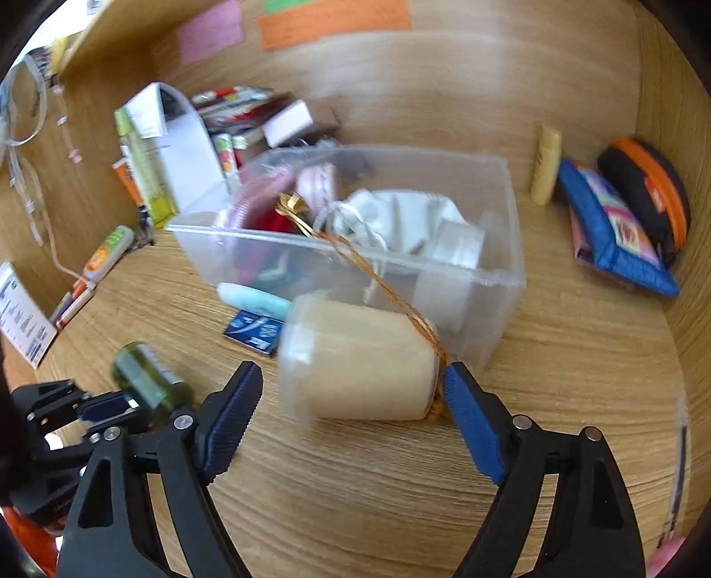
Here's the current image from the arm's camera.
What's the camera depth reading for the spot at pixel [453, 224], in inches? Answer in JSON.

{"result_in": 5.7}

What's the camera depth reading for the spot at pixel [141, 131], in inches? Answer in JSON.

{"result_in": 9.8}

What's the camera depth reading for the spot at pixel [358, 511], in inches? Answer in JSON.

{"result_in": 4.2}

What's the camera depth reading for the spot at pixel [408, 483], in inches? Answer in JSON.

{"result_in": 4.5}

What's the camera depth reading for the spot at pixel [148, 168], in inches? Answer in JSON.

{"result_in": 12.0}

